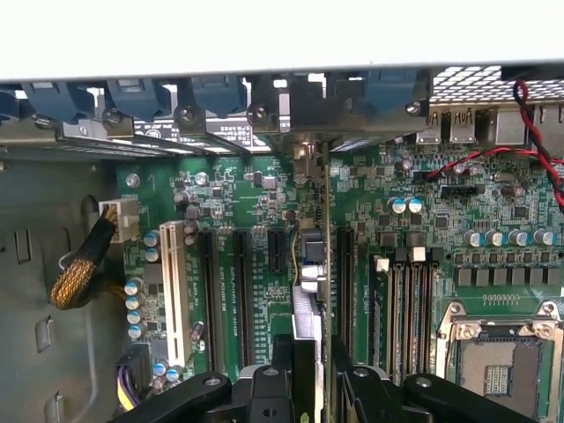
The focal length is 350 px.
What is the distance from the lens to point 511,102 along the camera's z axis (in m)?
0.162

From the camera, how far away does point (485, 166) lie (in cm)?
20.0

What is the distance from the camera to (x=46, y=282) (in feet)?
0.522

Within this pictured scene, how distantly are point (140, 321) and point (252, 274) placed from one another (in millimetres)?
76

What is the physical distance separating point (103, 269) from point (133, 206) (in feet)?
0.136

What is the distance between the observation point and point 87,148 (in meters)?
0.125

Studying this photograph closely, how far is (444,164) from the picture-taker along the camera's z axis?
199 millimetres

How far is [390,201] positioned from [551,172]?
0.111 m

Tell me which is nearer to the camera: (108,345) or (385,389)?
(385,389)

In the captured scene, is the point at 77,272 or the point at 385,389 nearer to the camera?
the point at 385,389

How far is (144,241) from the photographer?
0.675 feet

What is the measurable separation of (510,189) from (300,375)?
168mm

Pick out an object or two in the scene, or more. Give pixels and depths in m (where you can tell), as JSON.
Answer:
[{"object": "blue clips", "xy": [216, 92], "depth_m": 0.082}, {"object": "card", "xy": [306, 310]}]

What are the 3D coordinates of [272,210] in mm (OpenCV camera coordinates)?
(-5, -3, 207)

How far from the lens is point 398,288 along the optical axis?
207 mm

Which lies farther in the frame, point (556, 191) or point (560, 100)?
point (560, 100)

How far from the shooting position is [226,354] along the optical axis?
21.8 centimetres

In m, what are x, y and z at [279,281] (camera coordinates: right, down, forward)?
(-0.001, 0.040, 0.212)
